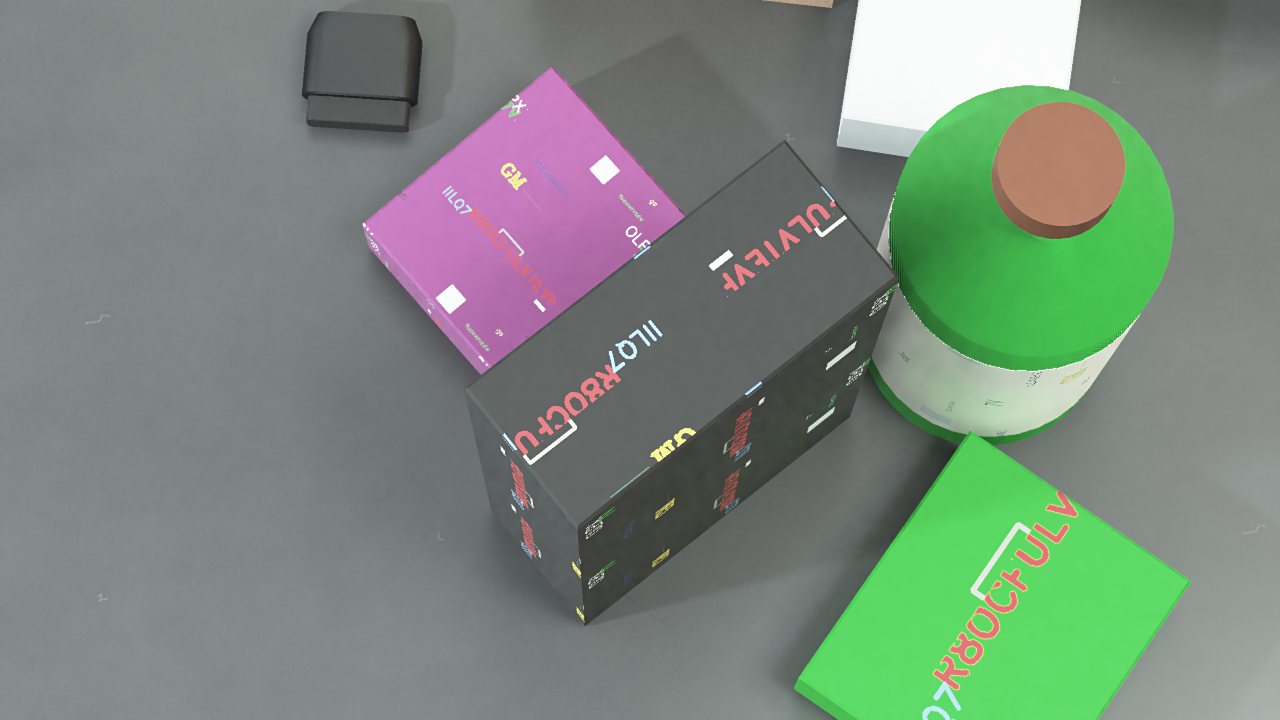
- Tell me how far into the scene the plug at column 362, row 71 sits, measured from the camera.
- 99.2 cm.
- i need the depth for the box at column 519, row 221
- 96.4 cm.
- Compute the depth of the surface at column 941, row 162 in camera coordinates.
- 85.6 cm.
